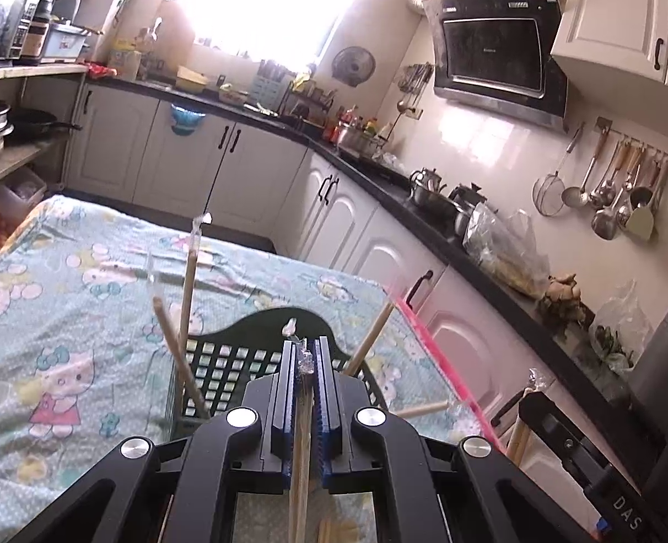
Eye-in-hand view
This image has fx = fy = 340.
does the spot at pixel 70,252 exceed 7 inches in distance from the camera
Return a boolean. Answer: true
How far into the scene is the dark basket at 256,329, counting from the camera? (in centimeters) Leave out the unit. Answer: 26
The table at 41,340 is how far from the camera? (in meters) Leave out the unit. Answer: 0.26
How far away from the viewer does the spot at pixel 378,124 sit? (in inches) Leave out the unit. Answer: 86
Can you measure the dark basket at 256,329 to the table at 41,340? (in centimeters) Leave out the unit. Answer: 25
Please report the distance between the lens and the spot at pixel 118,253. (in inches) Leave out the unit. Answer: 18
